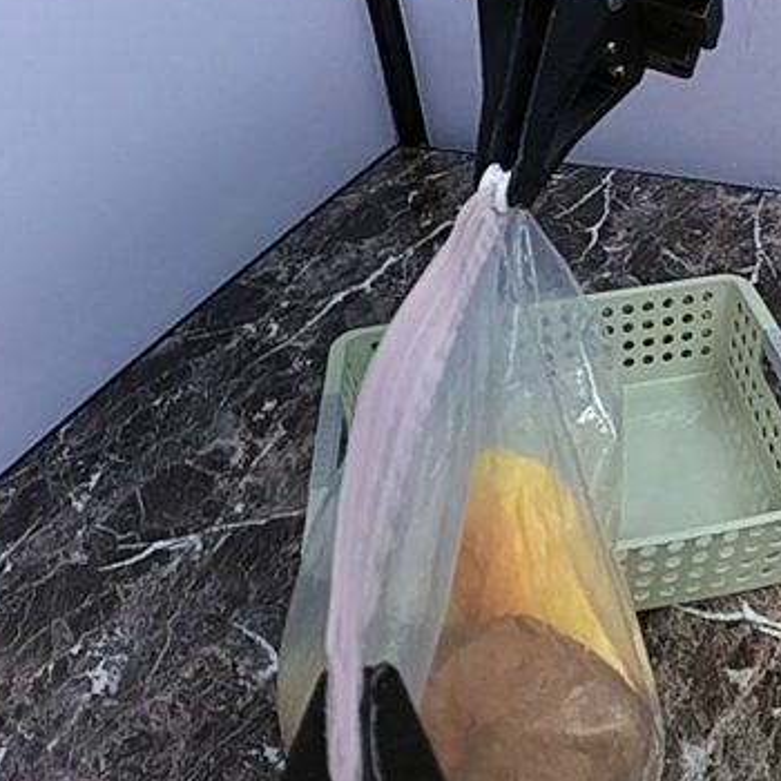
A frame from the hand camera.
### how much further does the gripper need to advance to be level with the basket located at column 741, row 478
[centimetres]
29.0

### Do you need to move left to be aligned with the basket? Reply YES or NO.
NO

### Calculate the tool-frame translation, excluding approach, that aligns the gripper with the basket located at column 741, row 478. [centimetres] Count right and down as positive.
[25.3, 20.1]

